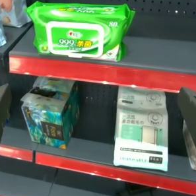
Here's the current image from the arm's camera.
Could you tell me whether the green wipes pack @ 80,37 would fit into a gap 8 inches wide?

Yep

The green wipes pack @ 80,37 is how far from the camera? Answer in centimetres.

About 43 centimetres

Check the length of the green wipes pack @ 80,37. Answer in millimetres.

About 179 millimetres

